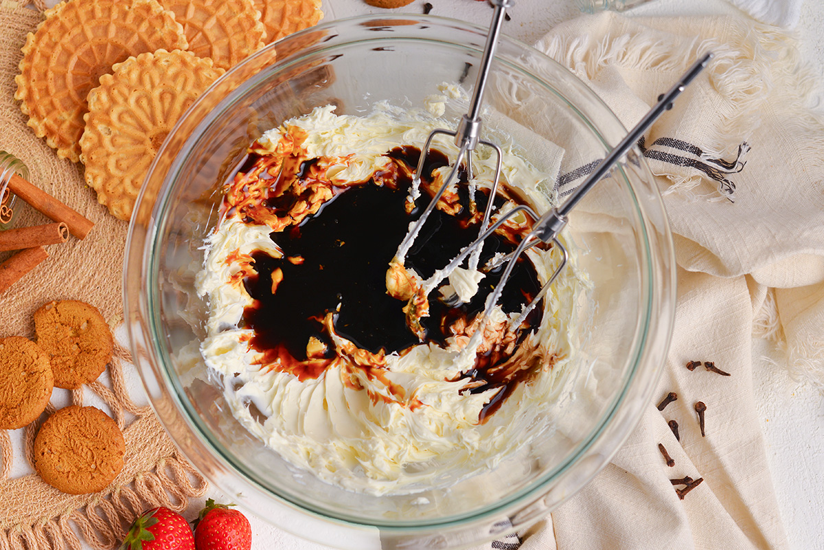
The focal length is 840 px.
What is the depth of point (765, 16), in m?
0.487
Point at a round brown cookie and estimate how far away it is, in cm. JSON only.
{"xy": [79, 450], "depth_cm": 45.7}
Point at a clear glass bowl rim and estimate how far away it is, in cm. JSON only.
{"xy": [519, 500], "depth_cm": 40.5}
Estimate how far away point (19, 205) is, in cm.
47.3
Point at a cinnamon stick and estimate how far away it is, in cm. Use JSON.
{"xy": [50, 206], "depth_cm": 45.6}
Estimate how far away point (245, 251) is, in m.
0.447
